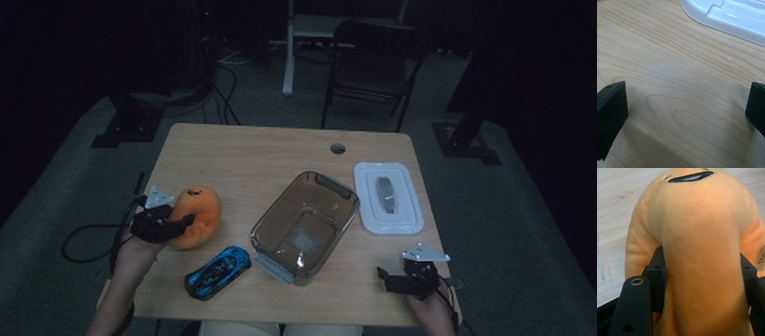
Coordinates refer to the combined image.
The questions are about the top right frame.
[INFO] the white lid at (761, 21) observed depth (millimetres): 135
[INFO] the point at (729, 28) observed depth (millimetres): 134
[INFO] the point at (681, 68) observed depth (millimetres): 118
